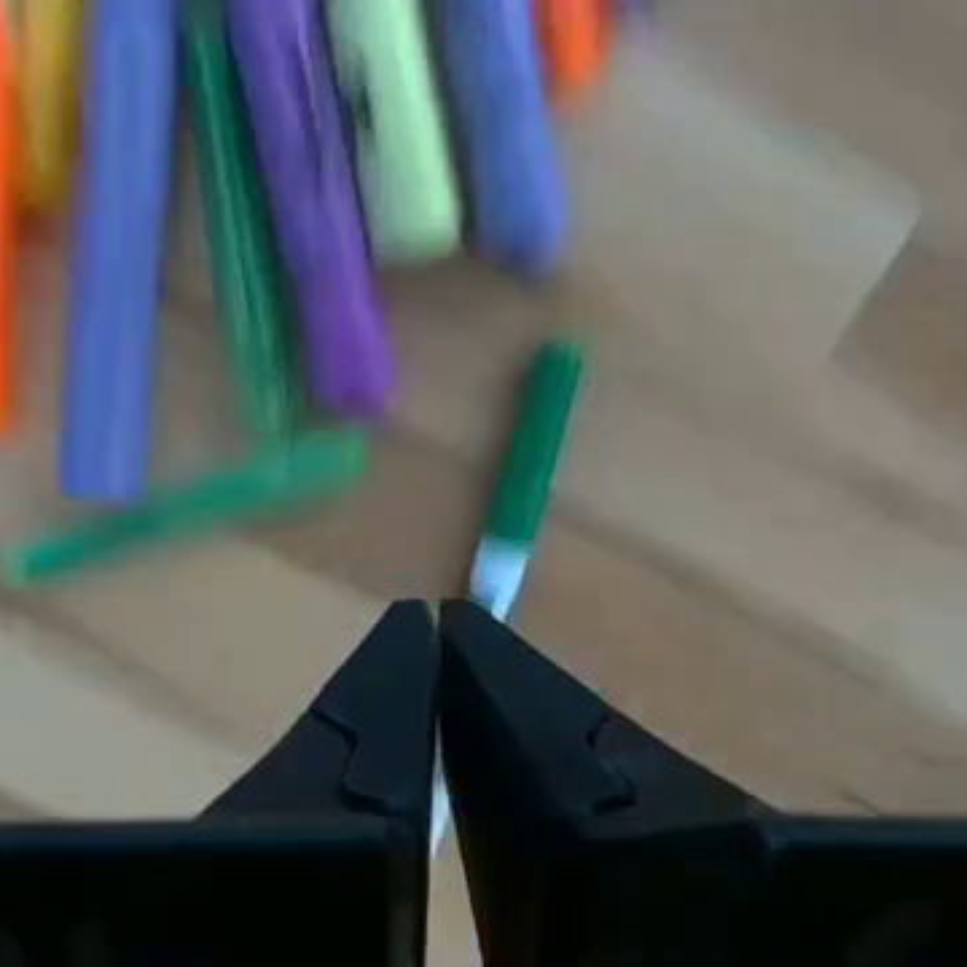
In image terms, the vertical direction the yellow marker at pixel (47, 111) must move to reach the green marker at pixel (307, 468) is down.
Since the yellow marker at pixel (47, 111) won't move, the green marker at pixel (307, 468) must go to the left in the image to meet it.
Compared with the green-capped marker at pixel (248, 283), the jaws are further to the right in the image.
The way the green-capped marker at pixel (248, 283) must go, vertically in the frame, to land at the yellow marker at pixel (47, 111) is up.
